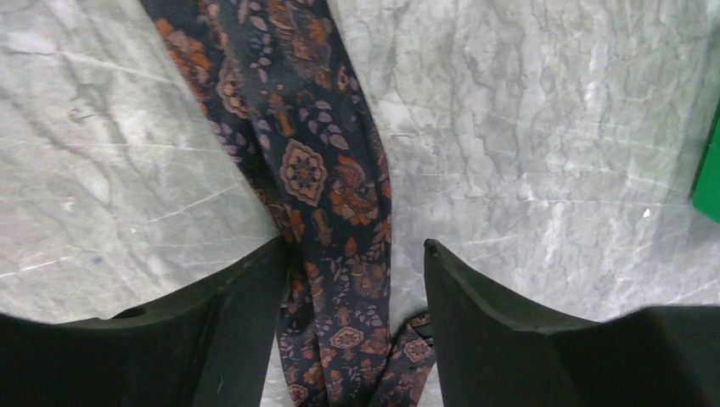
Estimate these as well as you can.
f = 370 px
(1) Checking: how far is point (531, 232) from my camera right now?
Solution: 18.4 cm
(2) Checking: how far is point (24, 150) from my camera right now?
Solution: 11.2 cm
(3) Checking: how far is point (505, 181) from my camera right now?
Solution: 16.3 cm
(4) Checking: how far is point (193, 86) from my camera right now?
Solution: 11.2 cm
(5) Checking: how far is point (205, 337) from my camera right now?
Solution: 7.8 cm
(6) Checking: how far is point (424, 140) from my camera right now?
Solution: 14.3 cm
